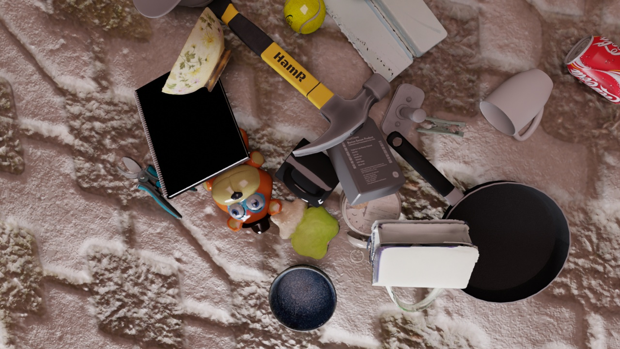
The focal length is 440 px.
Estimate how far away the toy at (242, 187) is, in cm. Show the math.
Opposite edges: (230, 168), (267, 229)
Physical size: about 11.8 cm
Size in the image = sqrt((267 - 230)^2 + (229 - 168)^2) = 71 px
Depth = focal length * physical size / size in the image = 440 * 11.8 / 71 = 73.1 cm
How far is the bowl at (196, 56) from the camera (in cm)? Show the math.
Opposite edges: (212, 11), (168, 94)
Physical size: about 14.2 cm
Size in the image = sqrt((212 - 168)^2 + (94 - 11)^2) = 94 px
Depth = focal length * physical size / size in the image = 440 * 14.2 / 94 = 66.5 cm
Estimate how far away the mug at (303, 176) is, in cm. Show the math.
Opposite edges: (287, 156), (332, 192)
Physical size: about 9.1 cm
Size in the image = sqrt((332 - 287)^2 + (192 - 156)^2) = 58 px
Depth = focal length * physical size / size in the image = 440 * 9.1 / 58 = 69.0 cm
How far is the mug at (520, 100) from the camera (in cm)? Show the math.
Opposite edges: (493, 127), (550, 78)
Physical size: about 11.6 cm
Size in the image = sqrt((550 - 493)^2 + (127 - 78)^2) = 75 px
Depth = focal length * physical size / size in the image = 440 * 11.6 / 75 = 68.1 cm
